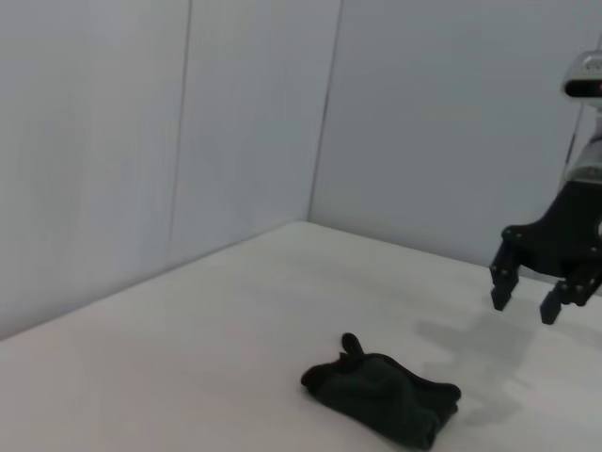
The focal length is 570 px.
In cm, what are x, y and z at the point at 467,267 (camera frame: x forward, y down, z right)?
(89.3, 6.1, 26.7)

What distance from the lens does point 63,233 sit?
0.547m

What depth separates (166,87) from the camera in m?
0.622

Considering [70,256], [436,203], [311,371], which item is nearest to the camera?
[311,371]

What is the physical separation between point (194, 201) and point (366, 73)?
16.03 inches

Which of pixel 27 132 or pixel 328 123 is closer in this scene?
pixel 27 132

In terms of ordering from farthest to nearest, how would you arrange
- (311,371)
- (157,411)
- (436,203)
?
(436,203)
(311,371)
(157,411)

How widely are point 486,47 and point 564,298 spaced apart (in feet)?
1.694

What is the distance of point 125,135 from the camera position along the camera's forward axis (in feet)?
1.921

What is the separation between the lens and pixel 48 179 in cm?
51.5

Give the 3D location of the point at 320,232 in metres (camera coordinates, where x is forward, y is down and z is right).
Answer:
(0.975, 0.006, 0.043)

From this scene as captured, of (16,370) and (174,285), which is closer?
(16,370)

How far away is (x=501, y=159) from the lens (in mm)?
890

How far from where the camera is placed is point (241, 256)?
80.0 centimetres

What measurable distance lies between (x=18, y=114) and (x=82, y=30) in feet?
0.316

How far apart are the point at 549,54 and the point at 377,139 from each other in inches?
11.16

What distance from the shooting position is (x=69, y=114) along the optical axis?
51.7 cm

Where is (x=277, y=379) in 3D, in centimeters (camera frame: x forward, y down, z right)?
(50.5, 13.3, -1.5)

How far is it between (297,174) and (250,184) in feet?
0.502

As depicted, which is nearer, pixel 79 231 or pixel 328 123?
pixel 79 231

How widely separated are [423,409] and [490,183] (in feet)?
1.749

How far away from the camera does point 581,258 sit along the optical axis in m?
0.465

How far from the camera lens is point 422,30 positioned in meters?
0.906
